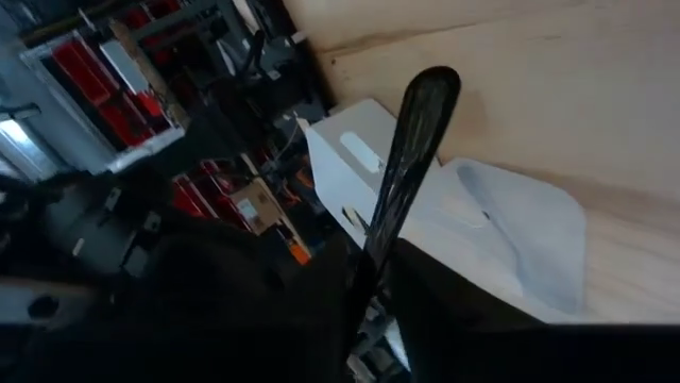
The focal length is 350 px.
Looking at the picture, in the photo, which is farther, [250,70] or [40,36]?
[40,36]

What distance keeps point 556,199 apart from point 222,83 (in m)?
0.377

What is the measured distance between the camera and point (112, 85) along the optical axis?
2784 millimetres

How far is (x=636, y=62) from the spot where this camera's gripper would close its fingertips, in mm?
161

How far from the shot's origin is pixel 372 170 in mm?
326

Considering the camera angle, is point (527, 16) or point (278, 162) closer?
point (527, 16)

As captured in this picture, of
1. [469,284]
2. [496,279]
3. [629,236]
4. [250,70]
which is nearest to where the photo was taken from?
[469,284]

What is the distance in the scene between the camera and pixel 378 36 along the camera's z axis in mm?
305

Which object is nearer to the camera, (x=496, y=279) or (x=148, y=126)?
(x=496, y=279)

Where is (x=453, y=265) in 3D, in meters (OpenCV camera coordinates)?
(0.150, 0.095, 0.464)

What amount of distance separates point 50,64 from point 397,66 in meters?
3.379

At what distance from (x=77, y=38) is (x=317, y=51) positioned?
316.9 cm

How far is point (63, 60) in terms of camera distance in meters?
2.638

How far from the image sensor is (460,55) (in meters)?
0.244

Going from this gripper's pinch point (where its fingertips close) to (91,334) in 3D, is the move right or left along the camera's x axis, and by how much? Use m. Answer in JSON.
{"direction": "left", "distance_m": 0.035}

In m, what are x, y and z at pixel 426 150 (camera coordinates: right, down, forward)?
(0.021, -0.011, 0.085)

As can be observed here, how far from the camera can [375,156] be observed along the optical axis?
0.333 m

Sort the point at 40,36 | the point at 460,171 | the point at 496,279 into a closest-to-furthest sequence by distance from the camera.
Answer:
the point at 460,171 < the point at 496,279 < the point at 40,36

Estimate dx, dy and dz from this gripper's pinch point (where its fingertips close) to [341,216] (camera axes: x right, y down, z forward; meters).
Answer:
(-0.011, 0.013, 0.404)

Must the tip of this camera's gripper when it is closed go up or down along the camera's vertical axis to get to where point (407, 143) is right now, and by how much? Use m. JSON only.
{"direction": "up", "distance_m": 0.032}

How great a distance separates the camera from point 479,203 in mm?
329

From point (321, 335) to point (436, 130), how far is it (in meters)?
0.055

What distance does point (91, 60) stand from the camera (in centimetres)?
269.5

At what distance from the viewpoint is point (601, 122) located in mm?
191

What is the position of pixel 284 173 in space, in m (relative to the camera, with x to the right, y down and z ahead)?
(-0.457, -0.165, 2.719)

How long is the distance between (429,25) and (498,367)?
0.254 meters

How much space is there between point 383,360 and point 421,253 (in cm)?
385.5
